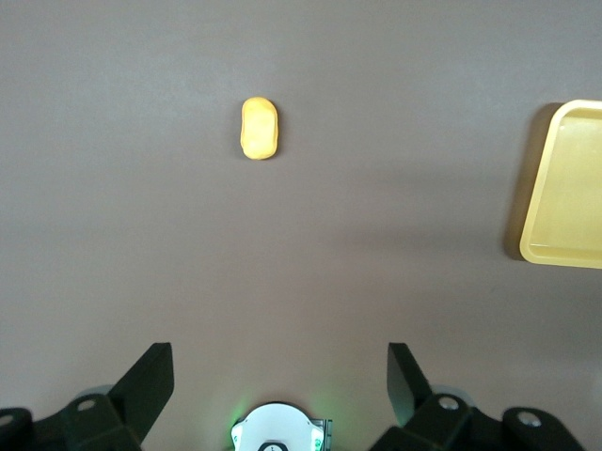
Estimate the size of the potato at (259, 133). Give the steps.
Actual span ≈ 9.1 cm
Opposite edges: (259, 97), (259, 160)
Span in pixels = 160 - 97 = 63 px
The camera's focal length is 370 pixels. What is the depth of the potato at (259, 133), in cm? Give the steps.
Depth = focal length × actual span / span in pixels = 370 × 9.1 / 63 = 53.4 cm
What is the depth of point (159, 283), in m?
0.663
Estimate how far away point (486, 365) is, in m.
0.681
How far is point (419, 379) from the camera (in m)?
0.119
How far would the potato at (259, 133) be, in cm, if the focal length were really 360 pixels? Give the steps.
Depth = focal length × actual span / span in pixels = 360 × 9.1 / 63 = 52.0 cm
